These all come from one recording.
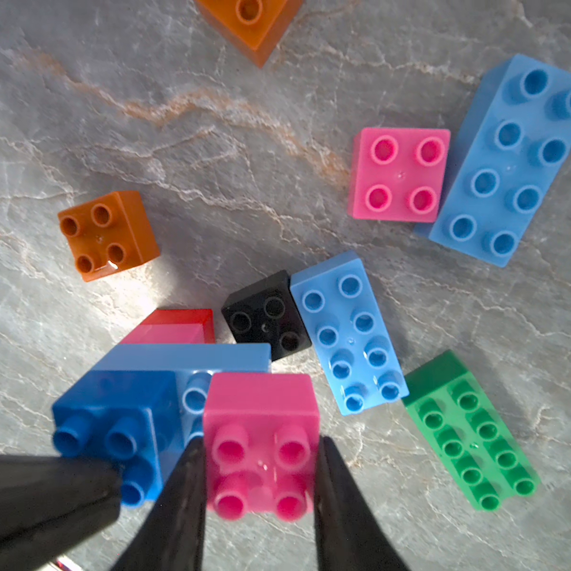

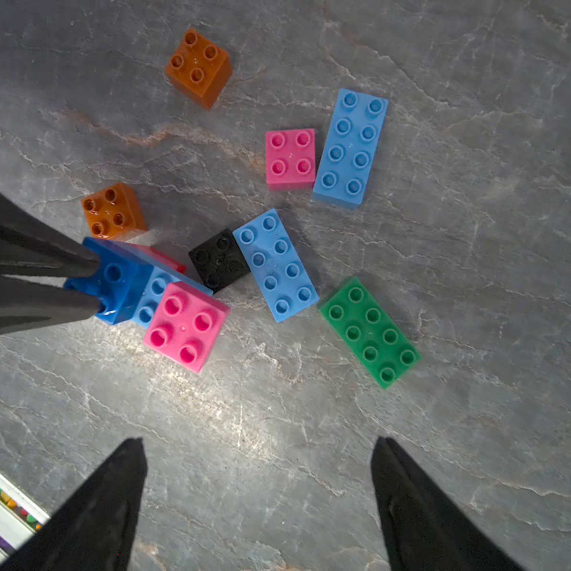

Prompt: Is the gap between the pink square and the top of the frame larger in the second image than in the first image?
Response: Yes

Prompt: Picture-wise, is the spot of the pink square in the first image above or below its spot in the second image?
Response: Above

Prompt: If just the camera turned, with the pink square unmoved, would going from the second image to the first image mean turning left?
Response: Yes

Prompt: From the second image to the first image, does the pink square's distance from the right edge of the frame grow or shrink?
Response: Shrink

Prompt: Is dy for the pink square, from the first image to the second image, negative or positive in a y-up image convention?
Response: Negative

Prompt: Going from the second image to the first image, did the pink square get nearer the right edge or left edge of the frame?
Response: Right edge

